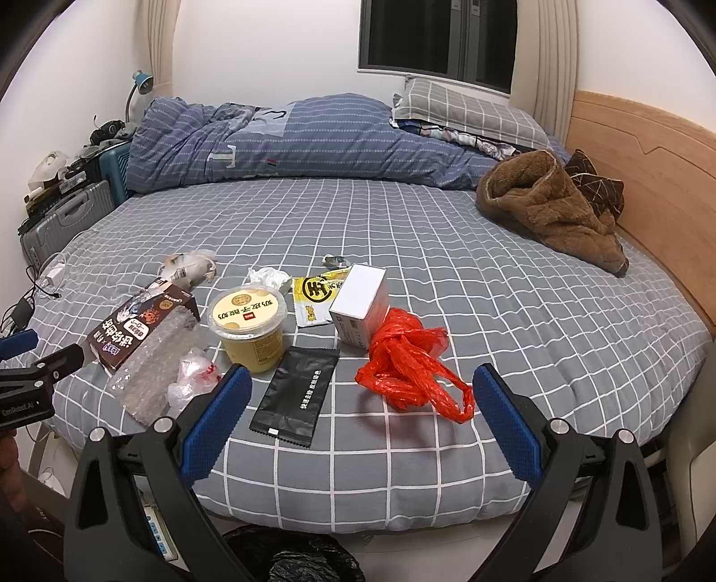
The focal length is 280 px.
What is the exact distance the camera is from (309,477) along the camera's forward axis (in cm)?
19.6

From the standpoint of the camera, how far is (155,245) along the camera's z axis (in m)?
0.505

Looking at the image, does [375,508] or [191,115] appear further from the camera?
[191,115]

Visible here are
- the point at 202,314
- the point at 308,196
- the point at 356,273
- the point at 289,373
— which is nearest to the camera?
the point at 289,373

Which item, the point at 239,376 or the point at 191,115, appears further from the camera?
the point at 191,115

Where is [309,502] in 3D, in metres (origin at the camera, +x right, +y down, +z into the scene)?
(-0.048, 0.183, 0.185)

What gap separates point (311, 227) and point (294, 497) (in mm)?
514

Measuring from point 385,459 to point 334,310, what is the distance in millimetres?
155

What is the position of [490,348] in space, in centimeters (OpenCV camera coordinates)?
(16.2, 7.3, 32.5)

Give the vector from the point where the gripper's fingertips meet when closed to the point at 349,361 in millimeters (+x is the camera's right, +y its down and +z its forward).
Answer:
(-18, 40, 169)

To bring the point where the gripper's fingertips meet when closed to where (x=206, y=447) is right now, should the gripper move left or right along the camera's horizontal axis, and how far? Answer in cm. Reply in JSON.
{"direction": "left", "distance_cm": 5.1}

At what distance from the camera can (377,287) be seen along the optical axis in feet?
0.987

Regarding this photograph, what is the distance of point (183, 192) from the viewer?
817 millimetres

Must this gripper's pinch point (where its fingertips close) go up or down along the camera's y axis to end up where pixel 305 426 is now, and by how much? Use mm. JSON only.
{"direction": "down", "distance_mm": 85}

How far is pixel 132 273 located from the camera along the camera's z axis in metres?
0.400

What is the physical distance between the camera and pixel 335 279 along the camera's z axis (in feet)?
1.283

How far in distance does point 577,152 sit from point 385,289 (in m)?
1.186

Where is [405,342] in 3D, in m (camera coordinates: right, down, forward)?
(0.036, 0.045, 0.241)

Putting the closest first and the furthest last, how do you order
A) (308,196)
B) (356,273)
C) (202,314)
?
(356,273), (202,314), (308,196)

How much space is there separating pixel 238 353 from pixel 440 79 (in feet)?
4.640

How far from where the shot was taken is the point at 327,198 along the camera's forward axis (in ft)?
2.482

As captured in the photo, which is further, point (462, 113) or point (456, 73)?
point (456, 73)

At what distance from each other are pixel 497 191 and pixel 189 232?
2.641 ft

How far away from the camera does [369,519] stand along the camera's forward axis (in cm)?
18.6

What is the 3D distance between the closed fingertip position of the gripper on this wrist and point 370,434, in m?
0.134

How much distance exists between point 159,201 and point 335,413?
39.03 inches

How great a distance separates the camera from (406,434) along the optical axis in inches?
9.04
